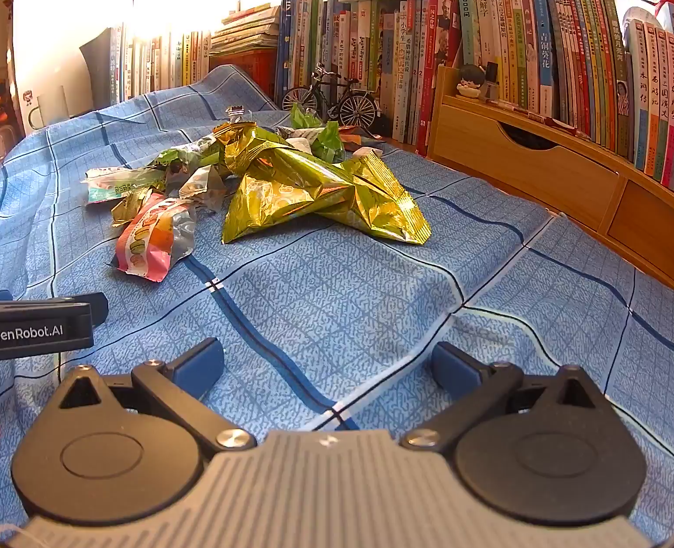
**Question:** Give the depth of the pink macaron wrapper near (x=151, y=237) relative to the camera.
Options: 10.1 cm | 18.5 cm | 33.8 cm | 5.5 cm
**Answer:** 18.5 cm

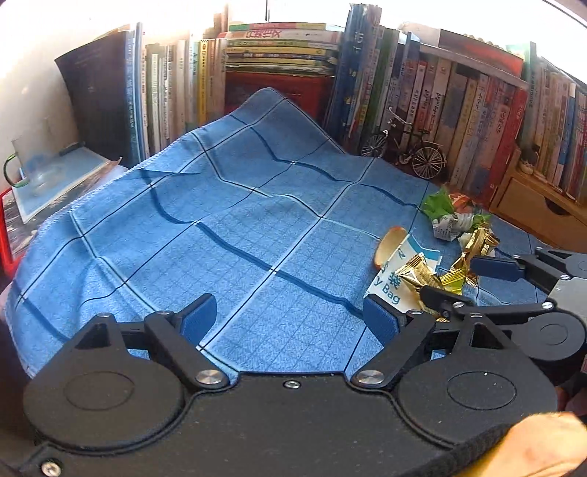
**Question:** Give the depth of the bag near (x=389, y=290) relative to the camera.
Options: 11.7 cm | 25.3 cm
**Answer:** 25.3 cm

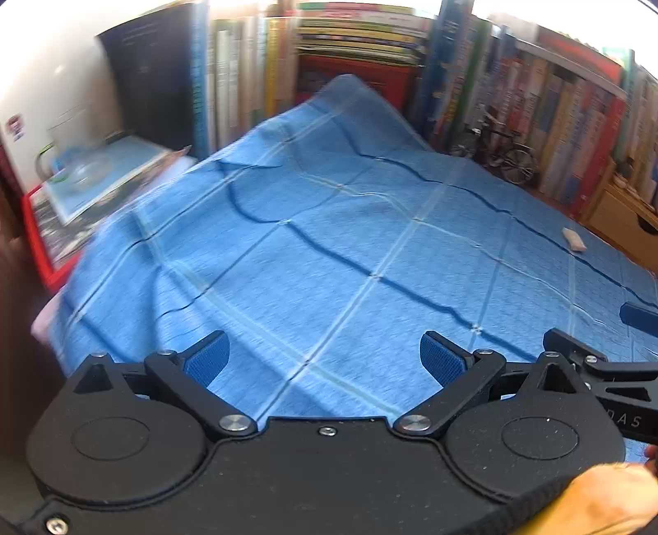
**Question:** Give the depth of point (x=303, y=353) relative to the camera.
Options: 14.4 cm | 23.1 cm
**Answer:** 23.1 cm

